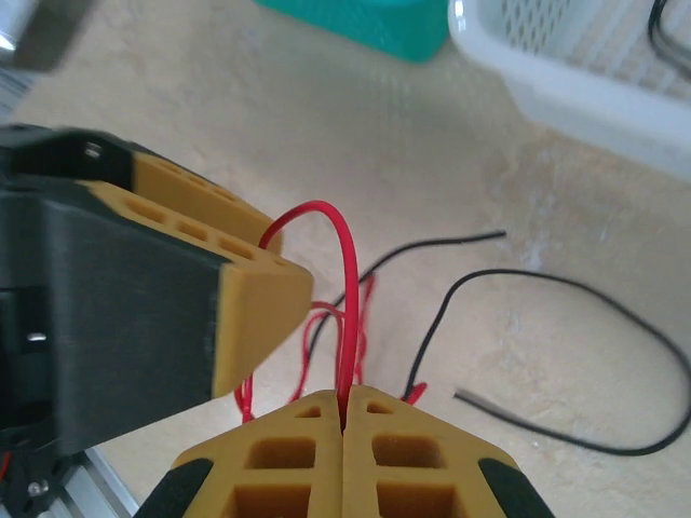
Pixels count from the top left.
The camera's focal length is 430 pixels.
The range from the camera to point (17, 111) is 47.1 cm.
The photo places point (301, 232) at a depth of 32.4 cm.
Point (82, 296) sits 8.6 cm from the camera.
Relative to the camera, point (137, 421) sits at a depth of 9.8 cm.
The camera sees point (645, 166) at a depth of 26.3 cm.
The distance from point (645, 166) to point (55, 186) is 30.6 cm.
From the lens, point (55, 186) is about 9.1 cm away.
